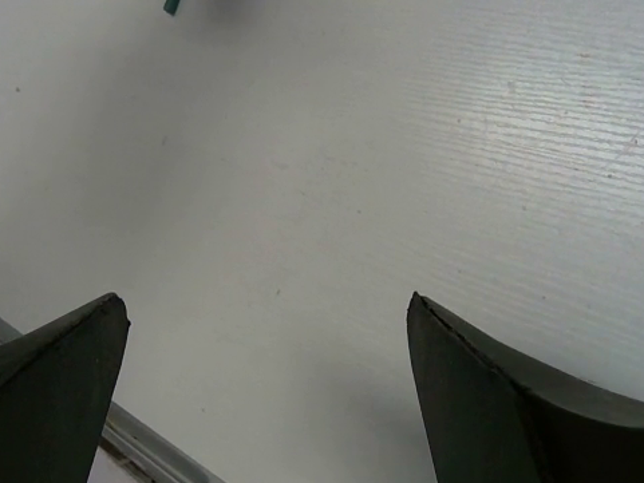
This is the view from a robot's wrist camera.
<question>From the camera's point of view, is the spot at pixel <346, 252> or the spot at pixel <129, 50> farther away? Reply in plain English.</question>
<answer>Of the two, the spot at pixel <129, 50> and the spot at pixel <346, 252>, the farther is the spot at pixel <129, 50>.</answer>
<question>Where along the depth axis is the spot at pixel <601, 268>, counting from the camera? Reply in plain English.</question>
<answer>The z-distance from the camera to the spot at pixel <601, 268> is 24.2 centimetres.</answer>
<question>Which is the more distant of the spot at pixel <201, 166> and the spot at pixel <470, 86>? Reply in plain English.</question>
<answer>Seen from the camera, of the spot at pixel <201, 166> and the spot at pixel <470, 86> the further one is the spot at pixel <201, 166>.</answer>
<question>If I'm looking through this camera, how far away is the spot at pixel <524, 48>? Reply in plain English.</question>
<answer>The range from the camera to the spot at pixel <524, 48> is 26.1 centimetres.</answer>
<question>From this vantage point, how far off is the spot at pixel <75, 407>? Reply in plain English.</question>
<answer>The estimated depth of the spot at pixel <75, 407> from the camera is 11.0 centimetres.</answer>
